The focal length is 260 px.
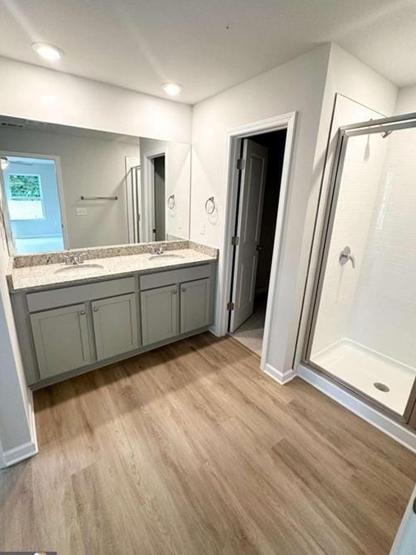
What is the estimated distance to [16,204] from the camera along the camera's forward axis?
6.96 ft

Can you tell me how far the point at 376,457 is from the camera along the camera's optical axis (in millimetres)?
1706

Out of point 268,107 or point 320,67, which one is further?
point 268,107

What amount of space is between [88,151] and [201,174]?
110cm

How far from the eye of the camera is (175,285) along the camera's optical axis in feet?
8.26

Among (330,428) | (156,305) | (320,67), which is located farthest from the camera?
(156,305)

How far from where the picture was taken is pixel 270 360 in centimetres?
236

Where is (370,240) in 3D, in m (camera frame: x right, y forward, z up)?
(1.61, 2.61, 0.38)

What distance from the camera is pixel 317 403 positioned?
210 centimetres

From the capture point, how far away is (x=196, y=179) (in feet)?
9.08

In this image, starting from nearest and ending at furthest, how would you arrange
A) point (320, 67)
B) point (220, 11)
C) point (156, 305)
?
1. point (220, 11)
2. point (320, 67)
3. point (156, 305)

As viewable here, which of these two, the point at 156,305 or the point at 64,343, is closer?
the point at 64,343

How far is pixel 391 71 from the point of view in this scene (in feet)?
6.31

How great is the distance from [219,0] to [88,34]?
0.81 metres

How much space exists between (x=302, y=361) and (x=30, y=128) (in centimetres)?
297

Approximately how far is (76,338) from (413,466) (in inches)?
96.1

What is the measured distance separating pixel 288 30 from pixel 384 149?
151 centimetres

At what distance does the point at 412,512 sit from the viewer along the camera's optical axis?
23.4 inches

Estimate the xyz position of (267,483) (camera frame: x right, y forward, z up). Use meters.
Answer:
(0.33, 1.51, -1.15)

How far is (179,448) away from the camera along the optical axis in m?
1.67

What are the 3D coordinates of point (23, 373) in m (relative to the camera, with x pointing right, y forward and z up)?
(-1.30, 1.80, -0.67)

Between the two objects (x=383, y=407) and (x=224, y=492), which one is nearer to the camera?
(x=224, y=492)

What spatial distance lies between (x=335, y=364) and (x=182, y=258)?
1.78 metres
